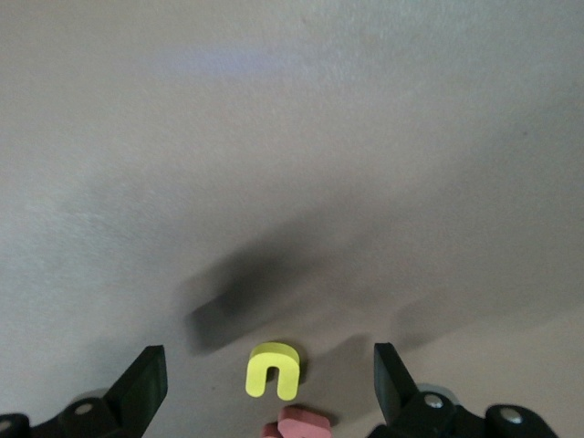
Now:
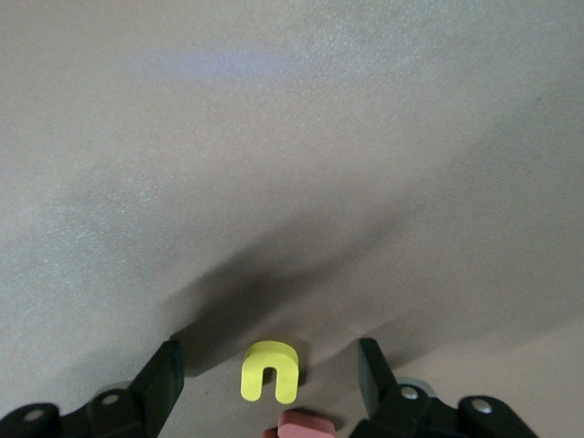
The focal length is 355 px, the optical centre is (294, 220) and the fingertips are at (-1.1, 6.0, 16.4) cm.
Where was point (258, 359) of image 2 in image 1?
[262, 358]
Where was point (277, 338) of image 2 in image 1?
[280, 336]
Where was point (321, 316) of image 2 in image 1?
[323, 313]
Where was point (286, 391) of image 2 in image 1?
[288, 389]
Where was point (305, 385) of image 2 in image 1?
[305, 383]
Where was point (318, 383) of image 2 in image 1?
[318, 382]
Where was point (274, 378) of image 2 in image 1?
[276, 376]
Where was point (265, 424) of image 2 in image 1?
[268, 418]
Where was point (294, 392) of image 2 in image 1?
[294, 390]
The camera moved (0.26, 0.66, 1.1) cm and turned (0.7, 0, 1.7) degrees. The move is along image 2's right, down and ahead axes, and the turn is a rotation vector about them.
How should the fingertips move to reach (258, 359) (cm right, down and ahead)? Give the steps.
Match in image 1: (262, 358)
Lens distortion: small
Without the rotation = (262, 358) rotated by (-0.7, 0, -1.7) degrees = (266, 364)
Parallax in x = 266 - 258 = 8 px, too small to triangulate
Depth by eye ≈ 14.2 cm
Right of the camera = (x - centre x) × depth / focal length = (258 - 294) × 14.2 / 355 = -1.4 cm
Down from the camera = (y - centre y) × depth / focal length = (359 - 220) × 14.2 / 355 = 5.6 cm
From the fingertips = (right, down, depth) - fingertips = (-1.4, 5.6, 14.2) - (-1.1, 6.0, 16.4) = (-0.3, -0.4, -2.2) cm
Between the fingers? yes
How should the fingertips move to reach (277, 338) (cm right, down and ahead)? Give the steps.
Match in image 1: (280, 336)
Lens distortion: small
Without the rotation = (280, 336) rotated by (-0.7, 0, -1.7) degrees = (283, 341)
Parallax in x = 283 - 277 = 6 px, too small to triangulate
Depth by eye ≈ 14.7 cm
Right of the camera = (x - centre x) × depth / focal length = (277 - 294) × 14.7 / 355 = -0.7 cm
Down from the camera = (y - centre y) × depth / focal length = (338 - 220) × 14.7 / 355 = 4.9 cm
From the fingertips = (right, down, depth) - fingertips = (-0.7, 4.9, 14.7) - (-1.1, 6.0, 16.4) = (0.4, -1.1, -1.7) cm
Between the fingers? maybe
